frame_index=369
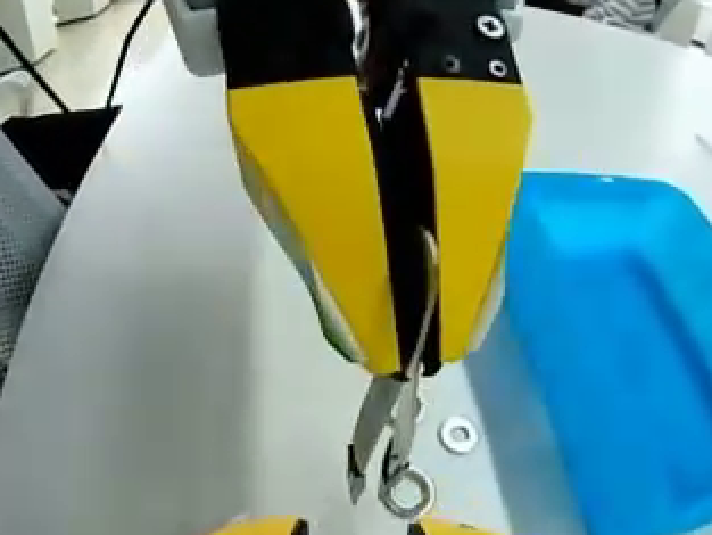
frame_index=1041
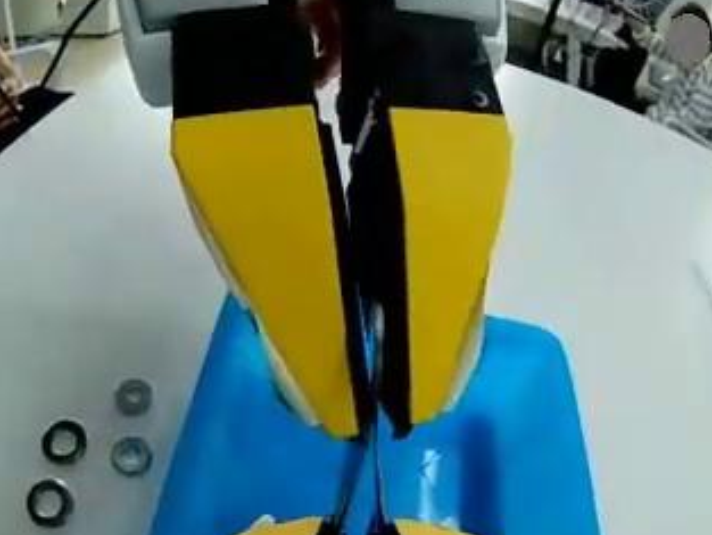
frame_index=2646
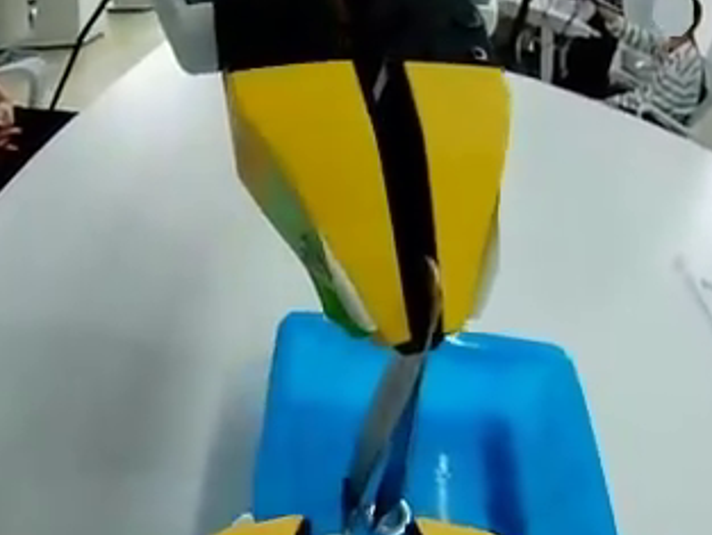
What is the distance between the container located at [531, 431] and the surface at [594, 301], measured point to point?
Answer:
15.2 centimetres
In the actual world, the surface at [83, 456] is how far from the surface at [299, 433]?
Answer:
9.6 centimetres
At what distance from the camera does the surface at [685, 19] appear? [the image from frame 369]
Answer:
268.8 centimetres
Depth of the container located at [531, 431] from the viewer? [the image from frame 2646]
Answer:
19.4 centimetres
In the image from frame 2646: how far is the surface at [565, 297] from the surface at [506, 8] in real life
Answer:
195.8 centimetres
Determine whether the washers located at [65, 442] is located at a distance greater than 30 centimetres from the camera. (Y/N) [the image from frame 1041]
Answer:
N
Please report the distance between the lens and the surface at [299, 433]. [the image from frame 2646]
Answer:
19.6 centimetres
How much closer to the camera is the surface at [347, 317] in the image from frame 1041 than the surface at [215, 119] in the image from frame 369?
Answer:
28.0 centimetres
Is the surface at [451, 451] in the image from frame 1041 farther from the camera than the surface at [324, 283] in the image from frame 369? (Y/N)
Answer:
Y
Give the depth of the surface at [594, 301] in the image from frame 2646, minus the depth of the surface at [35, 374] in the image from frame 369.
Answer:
12.6 centimetres
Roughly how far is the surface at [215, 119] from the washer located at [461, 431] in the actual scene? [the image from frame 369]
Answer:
28.4 centimetres
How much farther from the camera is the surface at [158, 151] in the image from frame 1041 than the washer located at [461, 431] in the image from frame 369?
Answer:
13.7 centimetres
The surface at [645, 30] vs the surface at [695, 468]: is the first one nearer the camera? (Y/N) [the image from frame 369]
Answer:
N
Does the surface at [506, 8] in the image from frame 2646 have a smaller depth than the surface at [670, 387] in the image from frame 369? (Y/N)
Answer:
N
